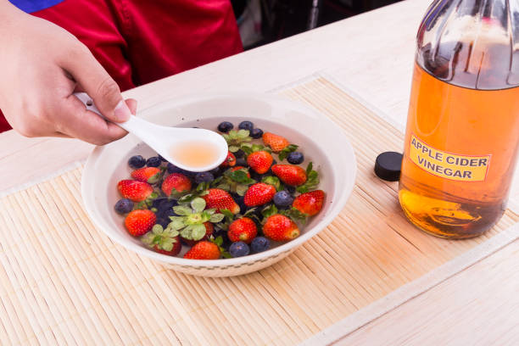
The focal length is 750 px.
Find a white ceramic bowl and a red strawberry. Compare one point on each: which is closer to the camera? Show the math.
White ceramic bowl: at (209, 117), depth ≈ 70.0 cm
Red strawberry: at (220, 200), depth ≈ 61.9 cm
Comparison: 61.9 < 70.0
Closer to the camera: red strawberry
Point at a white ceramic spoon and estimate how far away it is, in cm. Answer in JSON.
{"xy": [174, 142], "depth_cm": 65.9}
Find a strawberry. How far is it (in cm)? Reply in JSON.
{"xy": [163, 240], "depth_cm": 59.1}
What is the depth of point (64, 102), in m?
0.624
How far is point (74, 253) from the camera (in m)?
0.638
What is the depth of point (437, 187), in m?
0.595
